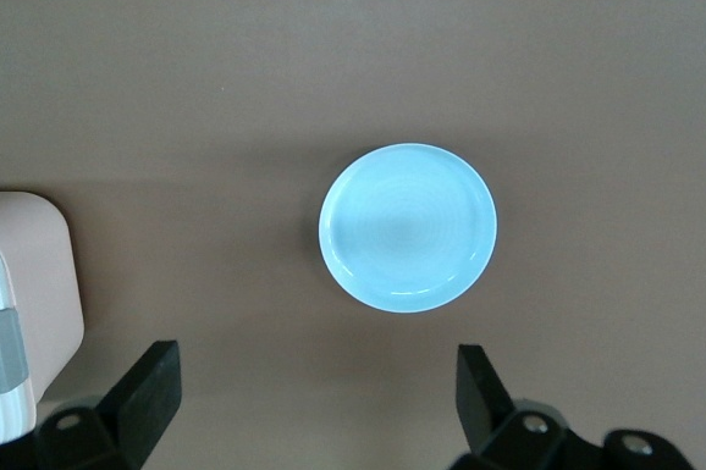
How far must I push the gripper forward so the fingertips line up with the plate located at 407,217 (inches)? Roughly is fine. 13 in forward.
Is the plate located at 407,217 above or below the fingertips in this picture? Above.
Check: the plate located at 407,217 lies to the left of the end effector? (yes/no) No
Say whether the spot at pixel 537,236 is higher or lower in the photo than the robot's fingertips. Higher.
